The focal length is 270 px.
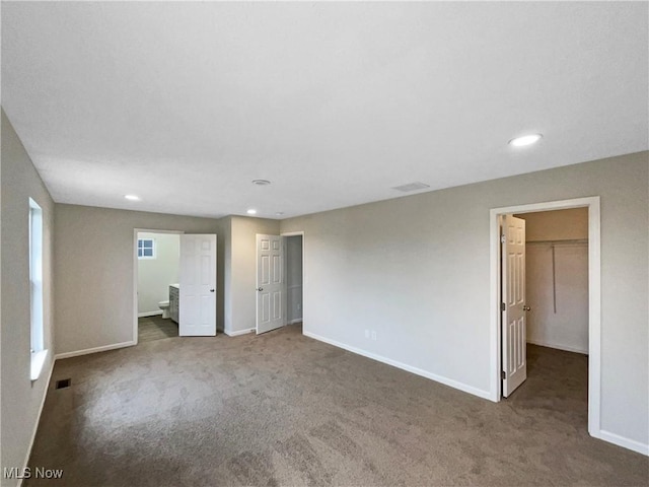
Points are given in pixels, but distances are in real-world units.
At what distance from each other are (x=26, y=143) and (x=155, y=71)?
63.2 inches

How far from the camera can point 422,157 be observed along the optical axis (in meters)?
2.29

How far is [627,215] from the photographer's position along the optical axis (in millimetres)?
2230

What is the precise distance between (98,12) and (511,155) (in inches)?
106

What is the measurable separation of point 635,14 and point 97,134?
8.98ft

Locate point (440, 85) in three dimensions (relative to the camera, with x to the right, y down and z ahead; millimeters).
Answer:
(561, -762, 1297)

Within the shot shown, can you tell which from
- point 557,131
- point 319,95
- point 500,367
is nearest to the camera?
point 319,95

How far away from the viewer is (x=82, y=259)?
14.4 feet

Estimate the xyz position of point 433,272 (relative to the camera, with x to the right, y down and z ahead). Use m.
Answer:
(1.42, 0.38, 3.49)

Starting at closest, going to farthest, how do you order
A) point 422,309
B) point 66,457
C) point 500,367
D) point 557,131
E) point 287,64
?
point 287,64 < point 557,131 < point 66,457 < point 500,367 < point 422,309

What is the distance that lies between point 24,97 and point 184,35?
1.10m

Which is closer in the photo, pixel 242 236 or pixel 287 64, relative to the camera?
pixel 287 64

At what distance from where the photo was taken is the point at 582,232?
4.42m

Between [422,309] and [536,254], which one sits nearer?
[422,309]

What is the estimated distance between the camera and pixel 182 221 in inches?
216

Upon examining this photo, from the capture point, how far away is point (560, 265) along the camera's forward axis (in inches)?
184

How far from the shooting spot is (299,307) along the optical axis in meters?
6.61

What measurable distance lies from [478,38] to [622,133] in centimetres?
165

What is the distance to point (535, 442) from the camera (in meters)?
2.31

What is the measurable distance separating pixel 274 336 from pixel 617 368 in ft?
15.4

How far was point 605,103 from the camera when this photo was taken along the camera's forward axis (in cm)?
147

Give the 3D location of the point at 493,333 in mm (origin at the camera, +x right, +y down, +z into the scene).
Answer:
(1868, 993, 2971)

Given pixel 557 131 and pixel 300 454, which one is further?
pixel 300 454
